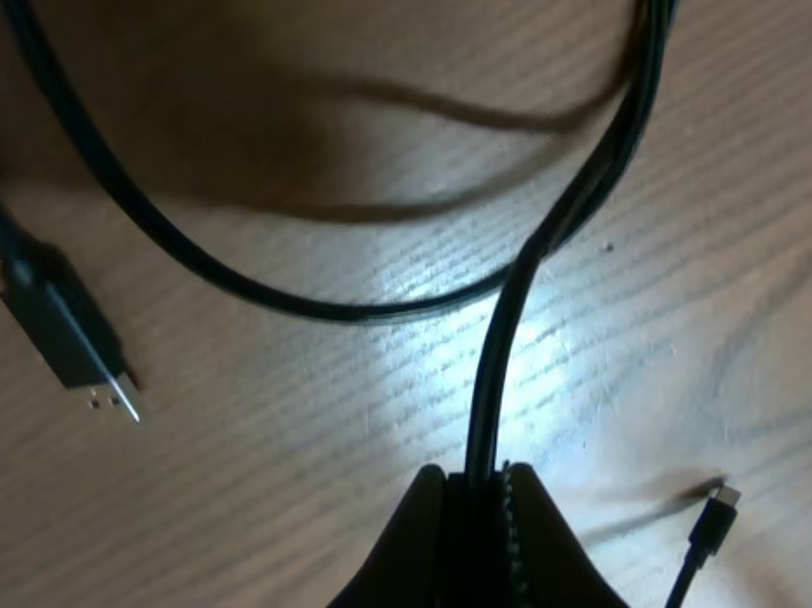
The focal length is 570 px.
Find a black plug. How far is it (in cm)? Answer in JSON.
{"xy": [46, 295], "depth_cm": 12.7}
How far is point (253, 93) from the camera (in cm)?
12.4
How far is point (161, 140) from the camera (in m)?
0.123
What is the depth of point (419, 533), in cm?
6.9
